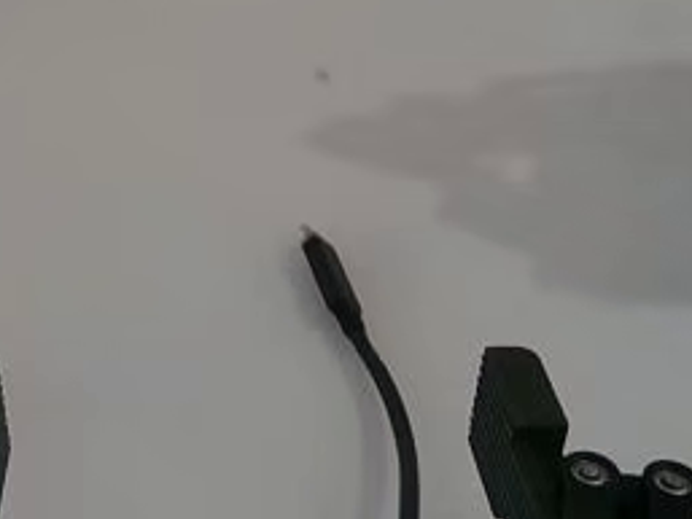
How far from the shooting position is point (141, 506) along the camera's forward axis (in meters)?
0.27

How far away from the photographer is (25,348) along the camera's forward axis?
1.029 feet

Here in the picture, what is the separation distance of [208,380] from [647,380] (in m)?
0.12

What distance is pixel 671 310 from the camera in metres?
0.31

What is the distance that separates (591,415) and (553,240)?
6.6 centimetres

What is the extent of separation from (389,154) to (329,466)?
0.12 metres

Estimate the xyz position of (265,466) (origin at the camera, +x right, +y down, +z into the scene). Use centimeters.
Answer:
(-2.2, 5.5, 28.0)

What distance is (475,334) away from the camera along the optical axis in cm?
30.2

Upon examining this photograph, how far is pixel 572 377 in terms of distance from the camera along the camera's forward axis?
0.29 metres

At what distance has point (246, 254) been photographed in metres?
0.33

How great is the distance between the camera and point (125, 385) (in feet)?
0.99

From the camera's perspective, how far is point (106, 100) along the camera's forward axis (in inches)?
15.57

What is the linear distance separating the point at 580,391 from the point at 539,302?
0.108ft

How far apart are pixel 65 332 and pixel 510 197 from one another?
0.474 feet

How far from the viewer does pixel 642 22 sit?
40.4 cm

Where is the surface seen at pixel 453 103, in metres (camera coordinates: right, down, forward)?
(0.036, -0.054, 0.379)

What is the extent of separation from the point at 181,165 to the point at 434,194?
0.09 metres

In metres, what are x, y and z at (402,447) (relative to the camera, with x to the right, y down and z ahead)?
(0.014, 0.049, 0.275)
